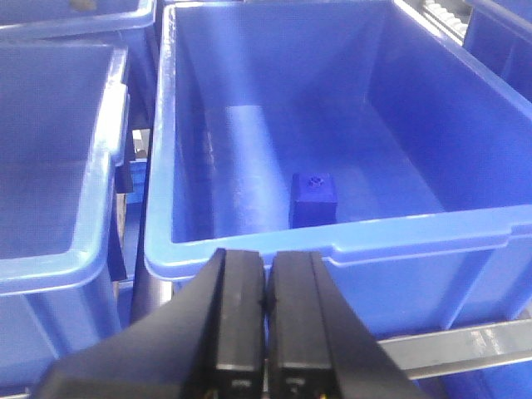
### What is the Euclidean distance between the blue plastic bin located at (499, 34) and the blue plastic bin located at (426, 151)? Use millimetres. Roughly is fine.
223

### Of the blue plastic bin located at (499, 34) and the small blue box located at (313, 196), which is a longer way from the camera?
blue plastic bin

